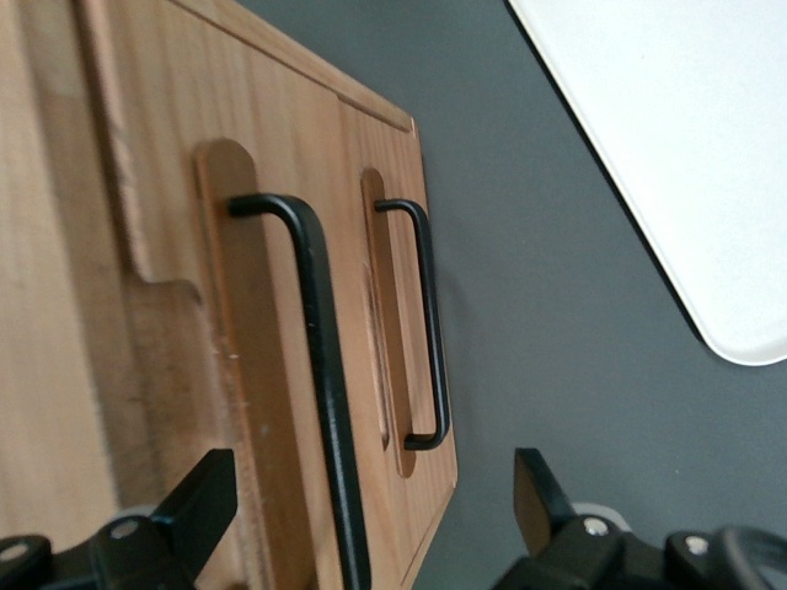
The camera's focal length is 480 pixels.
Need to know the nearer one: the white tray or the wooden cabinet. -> The wooden cabinet.
